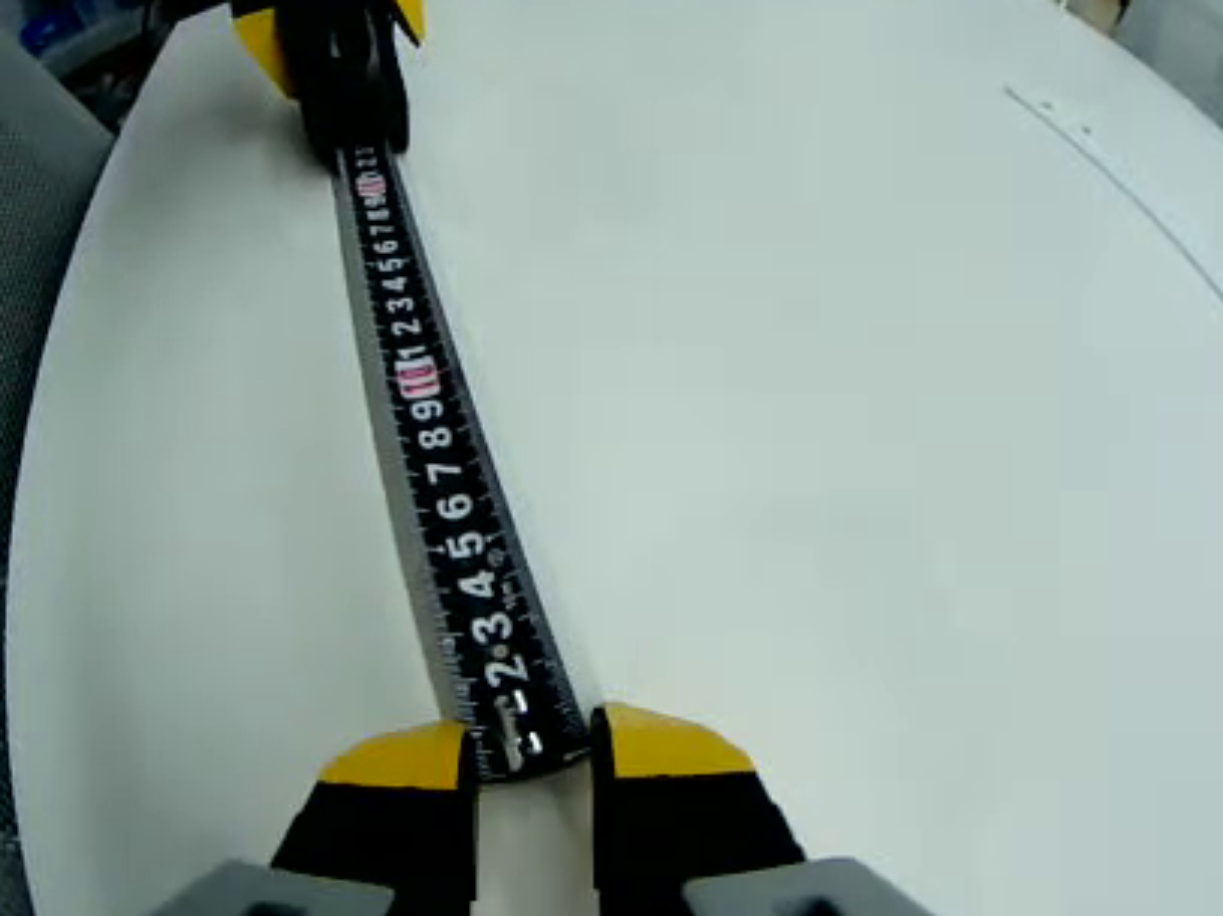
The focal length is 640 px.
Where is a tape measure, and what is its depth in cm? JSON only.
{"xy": [474, 592], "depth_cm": 13.0}
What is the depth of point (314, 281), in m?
0.21
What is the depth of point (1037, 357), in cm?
17.9
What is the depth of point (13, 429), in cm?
20.1
